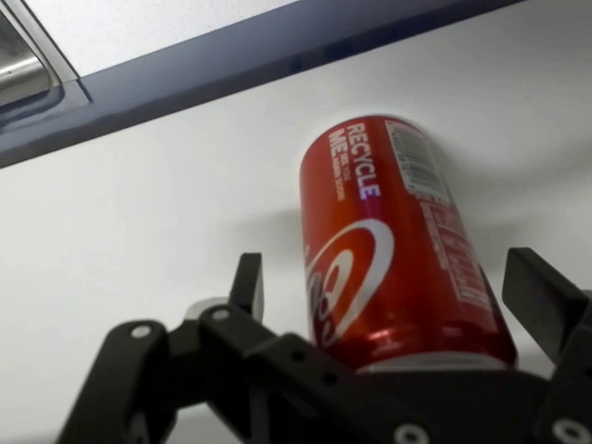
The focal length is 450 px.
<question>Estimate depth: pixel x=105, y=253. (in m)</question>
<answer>About 0.225 m.</answer>
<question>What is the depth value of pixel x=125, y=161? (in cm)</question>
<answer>Looks like 18.9 cm.</answer>
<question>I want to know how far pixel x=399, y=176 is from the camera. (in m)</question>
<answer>Estimated at 0.155 m.</answer>
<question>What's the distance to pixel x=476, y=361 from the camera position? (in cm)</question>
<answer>Looks like 11.5 cm.</answer>
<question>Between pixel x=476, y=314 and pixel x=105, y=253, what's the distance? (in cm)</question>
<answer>17.6 cm or so.</answer>
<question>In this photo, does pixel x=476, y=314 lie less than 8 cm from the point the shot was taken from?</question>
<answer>nope</answer>
